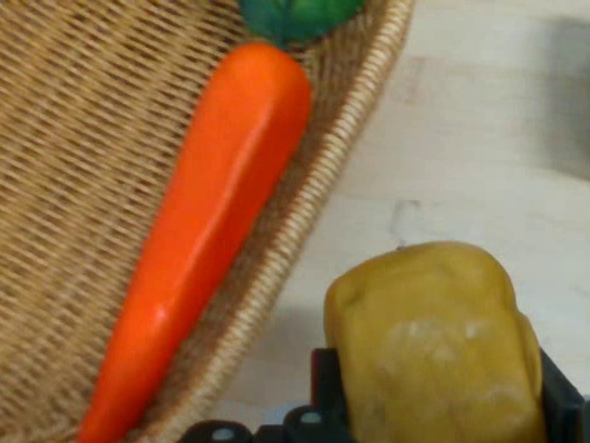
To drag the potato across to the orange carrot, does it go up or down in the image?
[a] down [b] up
[b] up
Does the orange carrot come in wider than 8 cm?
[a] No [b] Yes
[a] No
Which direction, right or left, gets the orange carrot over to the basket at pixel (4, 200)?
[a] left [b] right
[a] left
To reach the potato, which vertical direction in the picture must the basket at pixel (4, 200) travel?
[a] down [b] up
[a] down
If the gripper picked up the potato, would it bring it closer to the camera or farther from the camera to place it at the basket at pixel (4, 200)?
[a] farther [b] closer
[a] farther
